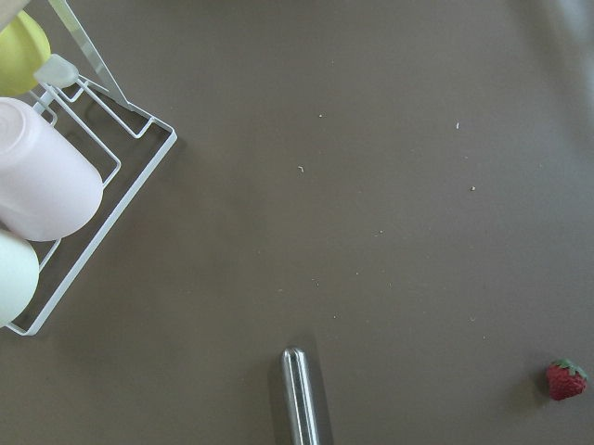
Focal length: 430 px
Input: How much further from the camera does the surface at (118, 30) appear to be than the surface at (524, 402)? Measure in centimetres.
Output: roughly 7.0 cm
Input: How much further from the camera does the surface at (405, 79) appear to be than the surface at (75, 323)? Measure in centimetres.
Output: roughly 8.8 cm
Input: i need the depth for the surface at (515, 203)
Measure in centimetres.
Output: roughly 44.3 cm
